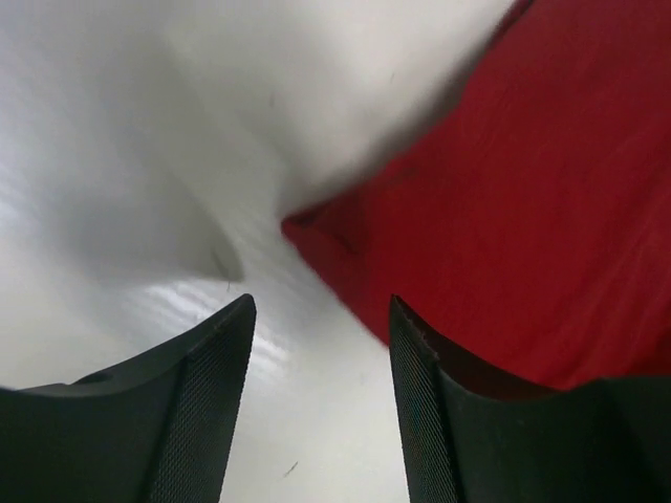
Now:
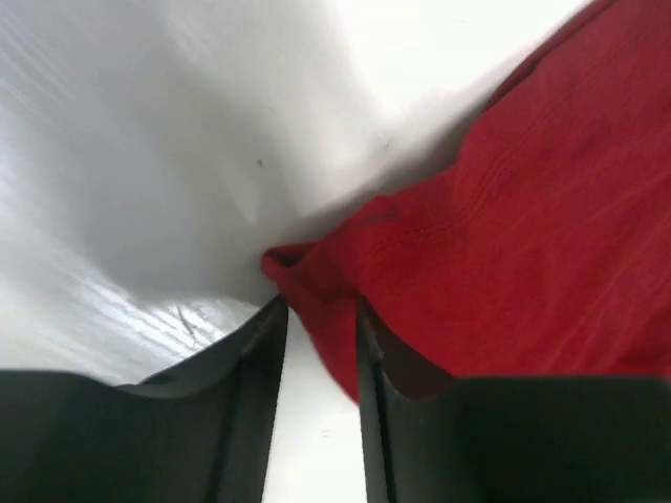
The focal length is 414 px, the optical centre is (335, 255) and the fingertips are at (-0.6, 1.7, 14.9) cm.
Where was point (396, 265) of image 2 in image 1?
[414, 211]
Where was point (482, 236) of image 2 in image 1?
[498, 179]
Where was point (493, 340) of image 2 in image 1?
[527, 285]
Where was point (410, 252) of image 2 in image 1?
[426, 197]
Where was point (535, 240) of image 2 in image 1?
[555, 178]
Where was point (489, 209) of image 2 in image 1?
[501, 146]
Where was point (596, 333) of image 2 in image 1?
[638, 274]
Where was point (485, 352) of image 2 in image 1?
[522, 299]
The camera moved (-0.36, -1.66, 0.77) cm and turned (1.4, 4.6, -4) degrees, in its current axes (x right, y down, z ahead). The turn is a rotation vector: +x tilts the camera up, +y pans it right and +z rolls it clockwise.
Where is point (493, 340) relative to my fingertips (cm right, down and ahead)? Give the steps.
Same point in image 1: (527, 285)
Lens distortion: small
With the camera's turn undone = (527, 285) rotated by (-1.4, -4.6, 4) degrees = (486, 306)
Parallax in y = 306 - 340 = -34 px
Pixels from centre = 306 - 255 = 51 px
Depth = (focal length * move down - pixels from centre * move ahead) / parallax = (414 * (-1.66) - 51 * 0.77) / (-34) = (-687.24 - 39.27) / (-34) = -726.51 / (-34) = 21.4 cm
Right of the camera = (x - centre x) * depth / focal length = (493 - 335) * 21.4 / 414 = 8.2 cm
Down from the camera = (y - centre y) * depth / focal length = (340 - 255) * 21.4 / 414 = 4.4 cm
Offset = (right, down, depth) - fingertips = (8.2, 4.4, 21.4) - (-0.6, 1.7, 14.9) = (8.8, 2.7, 6.5) cm
Is that point where the fingertips would close? no
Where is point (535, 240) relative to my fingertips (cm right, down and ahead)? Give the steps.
Same point in image 1: (555, 178)
Lens distortion: small
With the camera's turn undone = (555, 178) rotated by (-1.4, -4.6, 4) degrees = (518, 205)
Parallax in y = 205 - 240 = -35 px
Pixels from centre = 205 - 255 = -50 px
Depth = (focal length * move down - pixels from centre * move ahead) / parallax = (414 * (-1.66) - (-50) * 0.77) / (-35) = (-687.24 - (-38.5)) / (-35) = -648.74 / (-35) = 18.5 cm
Right of the camera = (x - centre x) * depth / focal length = (535 - 335) * 18.5 / 414 = 8.9 cm
Down from the camera = (y - centre y) * depth / focal length = (240 - 255) * 18.5 / 414 = -0.7 cm
Offset = (right, down, depth) - fingertips = (8.9, -0.7, 18.5) - (-0.6, 1.7, 14.9) = (9.5, -2.4, 3.6) cm
Is that point where the fingertips would close? no
